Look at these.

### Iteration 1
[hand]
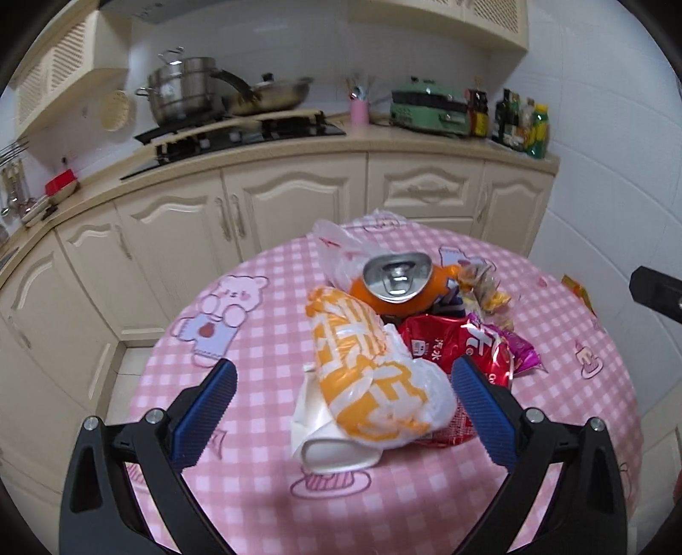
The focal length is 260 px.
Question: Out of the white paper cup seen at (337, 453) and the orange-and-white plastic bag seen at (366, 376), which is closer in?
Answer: orange-and-white plastic bag

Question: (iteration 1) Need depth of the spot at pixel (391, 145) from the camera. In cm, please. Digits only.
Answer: 65.1

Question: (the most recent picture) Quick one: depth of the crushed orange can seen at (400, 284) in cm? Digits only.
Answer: 17.0


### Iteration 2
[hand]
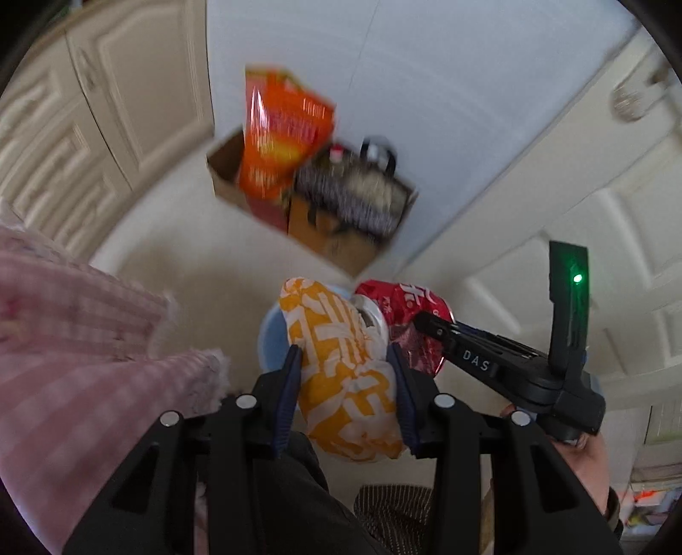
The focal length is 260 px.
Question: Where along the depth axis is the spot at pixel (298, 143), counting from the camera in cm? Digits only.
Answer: 61.8

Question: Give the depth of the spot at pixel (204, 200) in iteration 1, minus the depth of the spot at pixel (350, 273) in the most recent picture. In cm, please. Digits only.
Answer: -15.7

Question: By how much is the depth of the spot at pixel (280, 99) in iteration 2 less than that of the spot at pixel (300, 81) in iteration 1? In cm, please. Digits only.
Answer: 12.6


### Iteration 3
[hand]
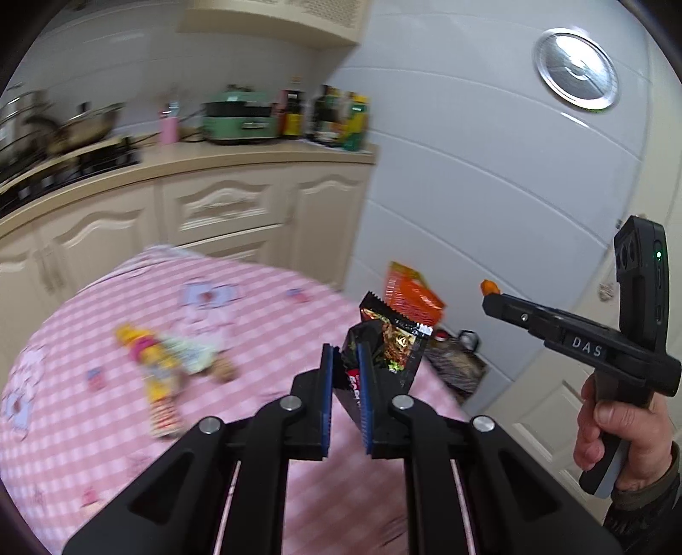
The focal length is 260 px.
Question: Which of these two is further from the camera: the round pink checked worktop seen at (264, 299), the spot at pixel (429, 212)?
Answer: spot at pixel (429, 212)

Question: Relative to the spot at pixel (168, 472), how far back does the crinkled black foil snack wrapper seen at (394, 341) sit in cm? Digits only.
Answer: 10.6

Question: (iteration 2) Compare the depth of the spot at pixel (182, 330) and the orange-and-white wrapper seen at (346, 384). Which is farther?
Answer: spot at pixel (182, 330)

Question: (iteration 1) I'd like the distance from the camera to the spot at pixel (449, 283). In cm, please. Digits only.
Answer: 16.9


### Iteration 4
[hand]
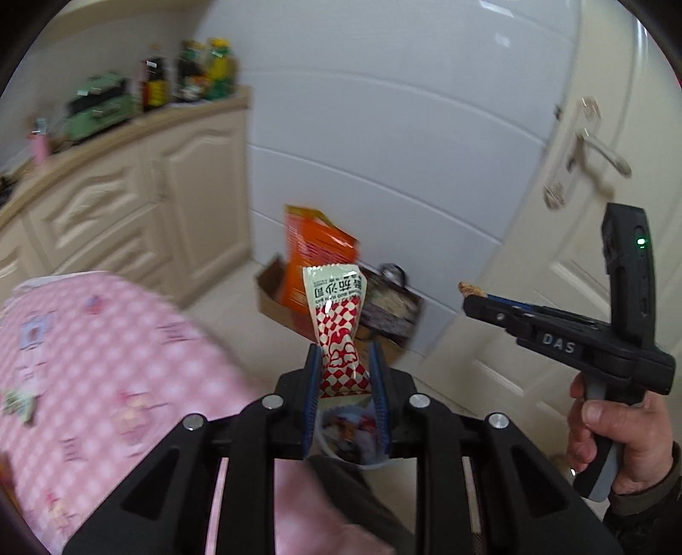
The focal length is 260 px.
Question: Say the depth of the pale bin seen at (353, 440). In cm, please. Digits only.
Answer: 72.2


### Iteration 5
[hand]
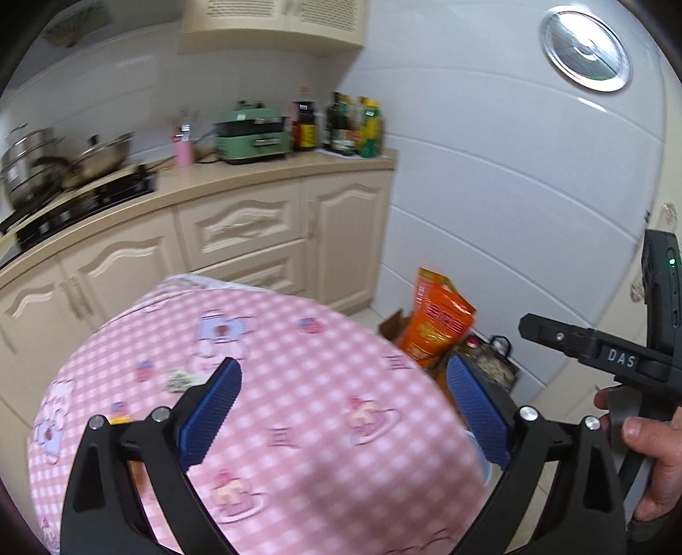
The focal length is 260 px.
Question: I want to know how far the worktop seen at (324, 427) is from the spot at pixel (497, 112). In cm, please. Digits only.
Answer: 88.4


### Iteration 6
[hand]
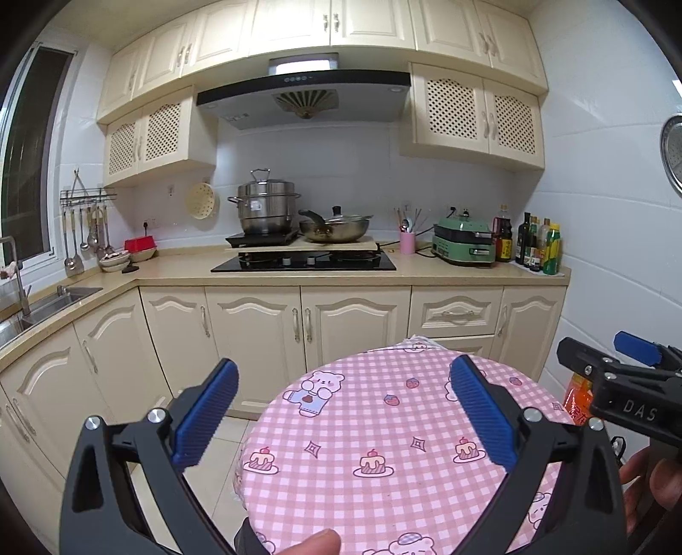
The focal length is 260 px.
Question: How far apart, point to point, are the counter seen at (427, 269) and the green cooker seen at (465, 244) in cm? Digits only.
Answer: 21.3

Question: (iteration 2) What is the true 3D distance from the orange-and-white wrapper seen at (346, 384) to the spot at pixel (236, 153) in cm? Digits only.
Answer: 87.9

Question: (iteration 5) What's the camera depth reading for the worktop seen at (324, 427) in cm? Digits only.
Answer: 22.9

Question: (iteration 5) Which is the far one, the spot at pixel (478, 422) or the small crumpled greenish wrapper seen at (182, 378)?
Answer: small crumpled greenish wrapper seen at (182, 378)

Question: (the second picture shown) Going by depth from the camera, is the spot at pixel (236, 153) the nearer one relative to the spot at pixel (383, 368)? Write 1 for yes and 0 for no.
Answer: 0

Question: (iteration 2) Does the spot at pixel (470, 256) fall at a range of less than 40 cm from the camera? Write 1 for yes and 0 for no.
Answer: 0

